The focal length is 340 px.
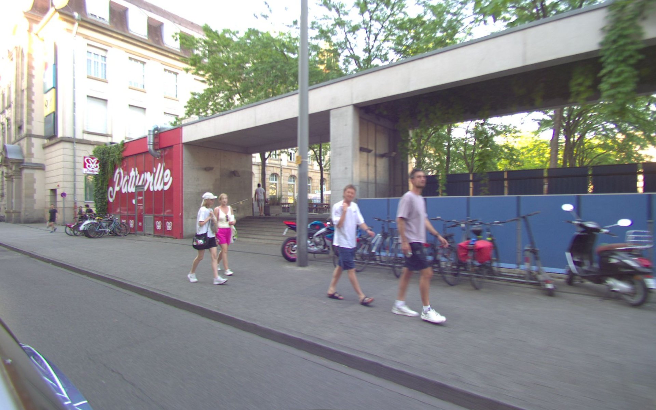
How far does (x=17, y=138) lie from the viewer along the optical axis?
33807 mm

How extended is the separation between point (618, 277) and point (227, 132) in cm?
1200

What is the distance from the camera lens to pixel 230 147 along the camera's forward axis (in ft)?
56.6

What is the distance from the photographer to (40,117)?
32.0 meters

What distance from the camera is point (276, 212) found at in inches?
776

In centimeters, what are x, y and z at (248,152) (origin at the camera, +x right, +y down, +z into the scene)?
(-395, -260, 1797)

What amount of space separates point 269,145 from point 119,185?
31.3 feet

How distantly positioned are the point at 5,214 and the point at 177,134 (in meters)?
30.5

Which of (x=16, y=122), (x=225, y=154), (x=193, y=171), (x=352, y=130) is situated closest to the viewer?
(x=352, y=130)

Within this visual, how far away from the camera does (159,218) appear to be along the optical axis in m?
16.6

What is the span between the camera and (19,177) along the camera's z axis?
104ft

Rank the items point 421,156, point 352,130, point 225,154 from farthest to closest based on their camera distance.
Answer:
point 225,154 → point 421,156 → point 352,130

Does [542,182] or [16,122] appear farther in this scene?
[16,122]

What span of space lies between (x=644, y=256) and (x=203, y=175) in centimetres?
1529

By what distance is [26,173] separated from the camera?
102 ft

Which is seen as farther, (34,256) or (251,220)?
(251,220)

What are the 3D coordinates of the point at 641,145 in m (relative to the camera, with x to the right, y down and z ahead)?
(23.47, -4.21, 25.15)

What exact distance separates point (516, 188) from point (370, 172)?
446cm

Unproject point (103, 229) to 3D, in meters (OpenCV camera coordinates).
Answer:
(-11.16, 1.27, 17.30)

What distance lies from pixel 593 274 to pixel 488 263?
1544 mm

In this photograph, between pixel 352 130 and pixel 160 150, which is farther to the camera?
pixel 160 150

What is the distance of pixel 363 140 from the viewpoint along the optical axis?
10.8 meters

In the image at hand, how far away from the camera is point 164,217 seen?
53.4 ft
